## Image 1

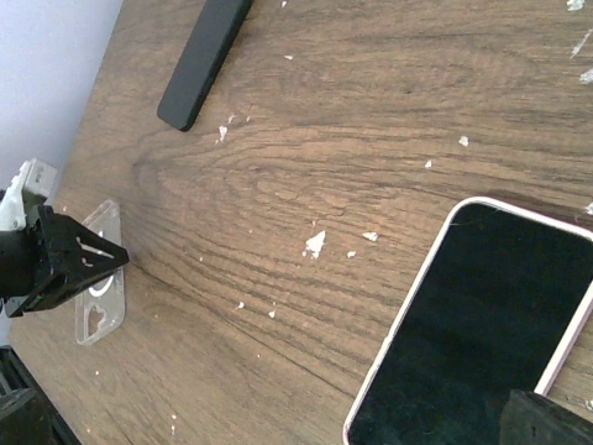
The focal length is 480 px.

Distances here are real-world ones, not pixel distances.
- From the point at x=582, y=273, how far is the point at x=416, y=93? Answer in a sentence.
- The 3D distance between the point at x=582, y=273 and the point at x=416, y=93 comes to 14.8 cm.
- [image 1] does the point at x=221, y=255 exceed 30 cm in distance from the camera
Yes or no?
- yes
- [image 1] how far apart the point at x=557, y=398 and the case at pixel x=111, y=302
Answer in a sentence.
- The estimated distance from the case at pixel x=111, y=302 to the point at x=557, y=398 is 40.6 cm.
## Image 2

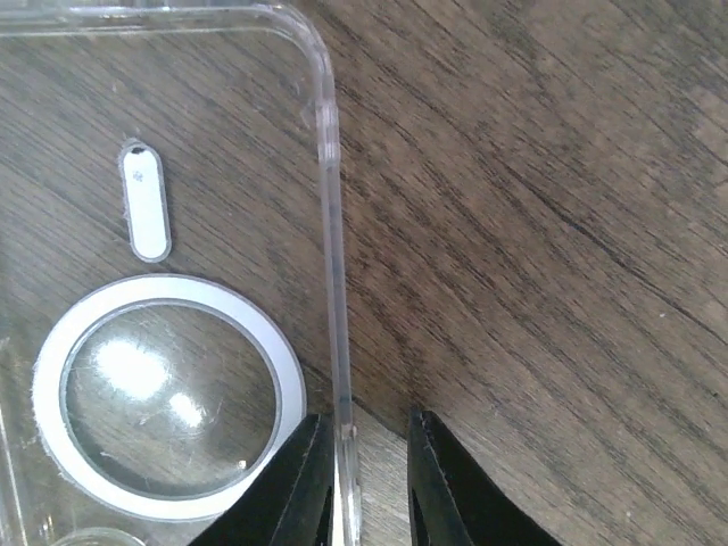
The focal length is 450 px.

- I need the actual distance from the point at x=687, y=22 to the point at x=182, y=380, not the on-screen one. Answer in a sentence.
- The point at x=687, y=22 and the point at x=182, y=380 sit about 12.5 cm from each other.
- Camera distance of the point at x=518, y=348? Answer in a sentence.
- From the look of it, the point at x=518, y=348 is 9.8 cm from the camera.
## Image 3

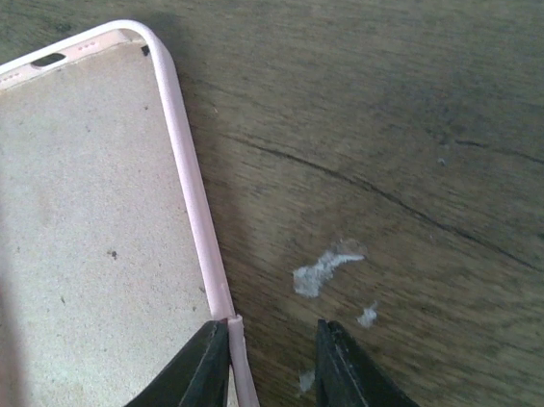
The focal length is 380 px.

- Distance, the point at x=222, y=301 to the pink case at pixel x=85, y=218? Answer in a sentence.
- Taking depth into account, the point at x=222, y=301 and the pink case at pixel x=85, y=218 are 5.2 cm apart.
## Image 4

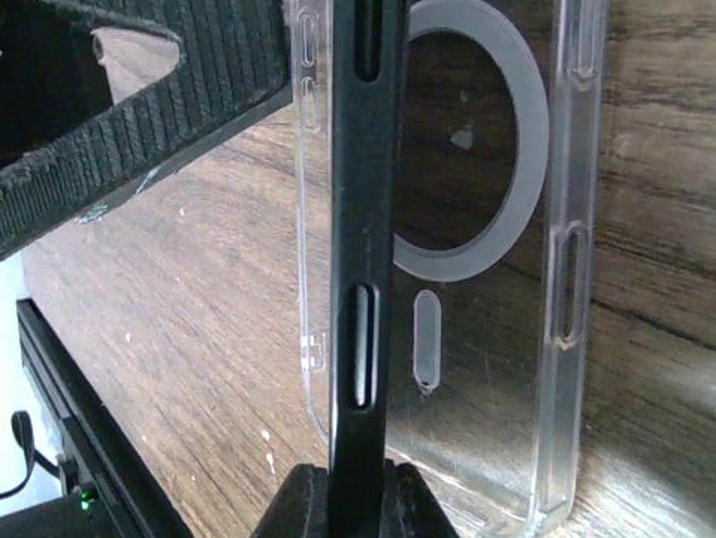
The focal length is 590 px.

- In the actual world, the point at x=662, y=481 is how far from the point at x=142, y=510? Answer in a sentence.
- Measured in 3D, the distance from the point at x=662, y=481 to the point at x=142, y=510 is 30.6 cm.
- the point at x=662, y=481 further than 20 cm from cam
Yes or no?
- no
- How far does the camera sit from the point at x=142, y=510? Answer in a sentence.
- Relative to the camera, the point at x=142, y=510 sits at a depth of 32.4 cm.
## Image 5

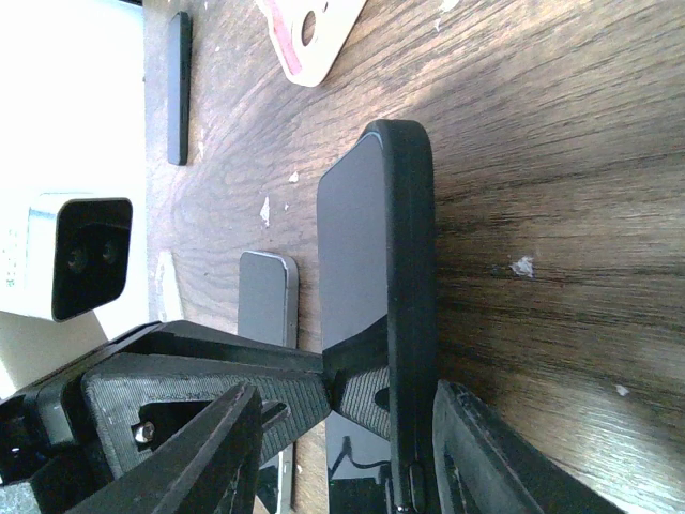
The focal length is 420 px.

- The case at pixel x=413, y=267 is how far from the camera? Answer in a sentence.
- The distance between the lens and the case at pixel x=413, y=267 is 9.6 cm.
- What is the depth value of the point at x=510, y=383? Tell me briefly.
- The point at x=510, y=383 sits 11.4 cm from the camera.
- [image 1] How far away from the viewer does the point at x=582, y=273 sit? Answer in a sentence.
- The picture puts the point at x=582, y=273 at a depth of 20.9 cm.
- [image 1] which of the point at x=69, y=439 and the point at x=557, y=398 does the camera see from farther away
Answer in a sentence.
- Of the point at x=69, y=439 and the point at x=557, y=398, the more distant from the viewpoint is the point at x=69, y=439.
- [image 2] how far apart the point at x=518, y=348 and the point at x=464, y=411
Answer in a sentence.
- Measured in 3D, the distance from the point at x=518, y=348 to the point at x=464, y=411 is 1.8 cm.
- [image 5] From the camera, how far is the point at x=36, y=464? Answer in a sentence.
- The distance between the lens and the point at x=36, y=464 is 12.6 cm.
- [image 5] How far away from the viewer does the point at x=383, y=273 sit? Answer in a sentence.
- From where the picture was taken, the point at x=383, y=273 is about 10.0 cm away.
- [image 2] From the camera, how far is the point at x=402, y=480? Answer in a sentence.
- The distance from the camera to the point at x=402, y=480 comes out to 10.3 cm.
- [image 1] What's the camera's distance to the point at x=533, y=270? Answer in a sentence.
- The distance from the camera to the point at x=533, y=270 is 22.2 cm.
